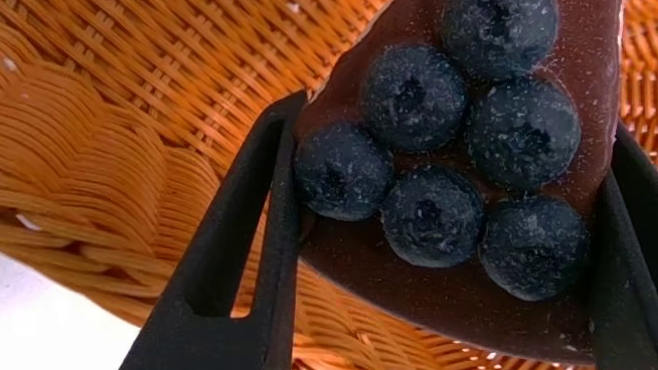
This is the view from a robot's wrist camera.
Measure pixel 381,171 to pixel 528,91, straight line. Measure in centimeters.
Roughly 2.7 centimetres.

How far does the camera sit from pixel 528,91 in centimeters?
Somewhere near 10.0 centimetres.

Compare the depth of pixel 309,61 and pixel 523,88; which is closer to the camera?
Pixel 523,88 is nearer.

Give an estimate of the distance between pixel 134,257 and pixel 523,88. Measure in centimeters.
They're about 8.7 centimetres apart.

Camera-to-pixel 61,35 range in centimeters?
The depth is 19.8 centimetres.

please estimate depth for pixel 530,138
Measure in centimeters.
Its depth is about 9.9 centimetres.

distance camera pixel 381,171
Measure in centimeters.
Maybe 11.0 centimetres.

